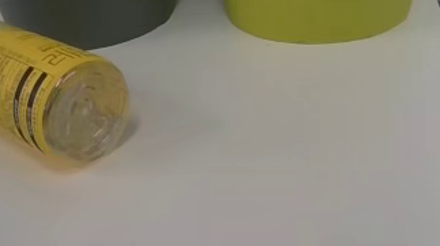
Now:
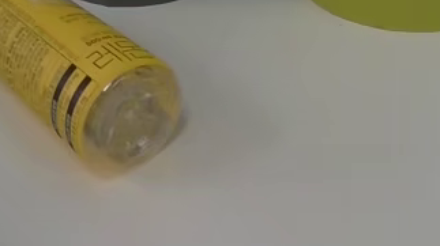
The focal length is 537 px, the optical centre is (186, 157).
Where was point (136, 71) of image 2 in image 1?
[87, 66]
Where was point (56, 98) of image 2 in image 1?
[17, 97]
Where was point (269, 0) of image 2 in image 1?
[204, 35]
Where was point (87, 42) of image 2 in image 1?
[42, 50]
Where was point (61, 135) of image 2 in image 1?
[24, 131]
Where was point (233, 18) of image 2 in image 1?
[174, 50]
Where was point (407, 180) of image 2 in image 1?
[335, 145]
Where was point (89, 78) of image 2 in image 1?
[45, 73]
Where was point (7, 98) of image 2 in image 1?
out of view
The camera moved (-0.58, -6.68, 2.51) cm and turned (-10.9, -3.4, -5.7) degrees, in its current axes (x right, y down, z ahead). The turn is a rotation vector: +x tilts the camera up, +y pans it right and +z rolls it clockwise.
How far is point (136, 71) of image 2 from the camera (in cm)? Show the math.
In image 1: (87, 66)
Lens distortion: small
Corrected for the turn = (87, 66) rotated by (10.9, 3.4, 5.7) degrees = (130, -51)
Parallax in y = -51 - 71 = -122 px
Pixels from centre = -51 - 157 = -208 px
Depth = (focal length * move down - pixels from centre * move ahead) / parallax = (537 * (-6.68) - (-208) * 2.51) / (-122) = (-3587.16 - (-522.08)) / (-122) = -3065.08 / (-122) = 25.1 cm
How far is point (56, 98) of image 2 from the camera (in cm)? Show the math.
In image 1: (17, 97)
Lens distortion: small
Corrected for the turn = (17, 97) rotated by (10.9, 3.4, 5.7) degrees = (57, -24)
Parallax in y = -24 - 98 = -122 px
Pixels from centre = -24 - 157 = -181 px
Depth = (focal length * move down - pixels from centre * move ahead) / parallax = (537 * (-6.68) - (-181) * 2.51) / (-122) = (-3587.16 - (-454.31)) / (-122) = -3132.85 / (-122) = 25.7 cm
